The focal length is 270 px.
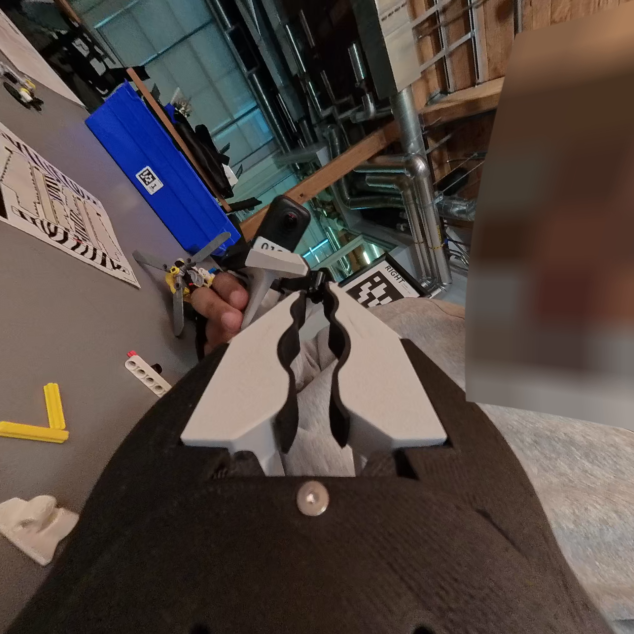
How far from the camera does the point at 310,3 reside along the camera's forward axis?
3.254 metres

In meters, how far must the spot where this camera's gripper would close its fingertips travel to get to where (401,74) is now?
3.040

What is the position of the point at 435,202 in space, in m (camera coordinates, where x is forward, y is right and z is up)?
(2.701, 1.199, 1.165)

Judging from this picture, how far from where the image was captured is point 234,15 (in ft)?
15.439

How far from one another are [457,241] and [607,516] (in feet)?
11.548

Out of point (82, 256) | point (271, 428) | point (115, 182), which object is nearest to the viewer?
point (271, 428)

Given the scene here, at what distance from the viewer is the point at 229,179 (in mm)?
2526

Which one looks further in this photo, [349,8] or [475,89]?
[349,8]

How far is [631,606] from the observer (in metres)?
0.174

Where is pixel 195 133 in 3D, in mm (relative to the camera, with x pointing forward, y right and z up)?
(1521, -694, 1049)

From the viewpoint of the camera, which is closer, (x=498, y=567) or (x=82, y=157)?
(x=498, y=567)

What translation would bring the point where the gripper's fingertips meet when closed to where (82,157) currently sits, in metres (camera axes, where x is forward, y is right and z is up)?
(0.196, -0.308, 0.195)

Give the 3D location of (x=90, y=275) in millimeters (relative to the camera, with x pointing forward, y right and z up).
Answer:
(205, -174, 32)

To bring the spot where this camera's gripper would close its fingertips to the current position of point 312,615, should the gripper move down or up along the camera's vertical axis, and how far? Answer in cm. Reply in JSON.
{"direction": "down", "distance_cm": 5.7}

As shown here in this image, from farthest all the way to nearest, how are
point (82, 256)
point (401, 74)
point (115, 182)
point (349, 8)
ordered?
point (349, 8) > point (401, 74) > point (115, 182) > point (82, 256)

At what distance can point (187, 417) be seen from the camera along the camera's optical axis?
0.069 metres

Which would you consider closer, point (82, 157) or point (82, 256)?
point (82, 256)

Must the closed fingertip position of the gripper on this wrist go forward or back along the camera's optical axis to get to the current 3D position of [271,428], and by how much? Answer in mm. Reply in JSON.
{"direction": "back", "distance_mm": 85}

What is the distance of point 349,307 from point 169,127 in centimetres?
181.1

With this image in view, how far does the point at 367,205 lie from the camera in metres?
3.978

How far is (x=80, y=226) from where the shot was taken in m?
0.237

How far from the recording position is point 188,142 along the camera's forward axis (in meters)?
1.453

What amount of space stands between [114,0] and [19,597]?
25.626ft

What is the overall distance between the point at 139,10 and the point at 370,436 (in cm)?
775.4

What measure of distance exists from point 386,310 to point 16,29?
77.5 centimetres

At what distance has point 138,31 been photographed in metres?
4.777

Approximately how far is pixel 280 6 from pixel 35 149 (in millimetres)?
5058
